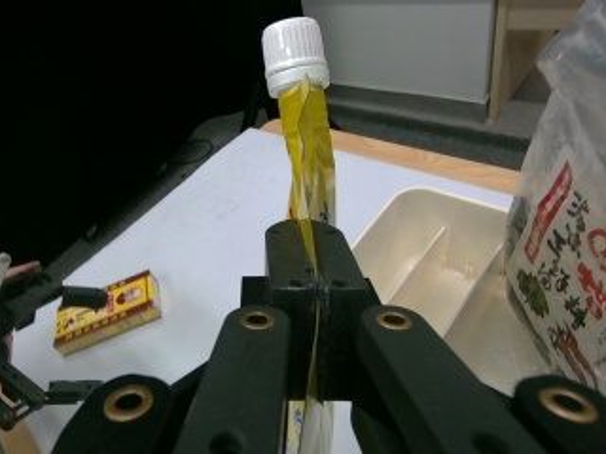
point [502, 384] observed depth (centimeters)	33
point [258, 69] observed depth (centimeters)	158
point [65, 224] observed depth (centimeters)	141
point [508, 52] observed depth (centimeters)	142
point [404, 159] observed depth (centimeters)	57
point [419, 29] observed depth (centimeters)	144
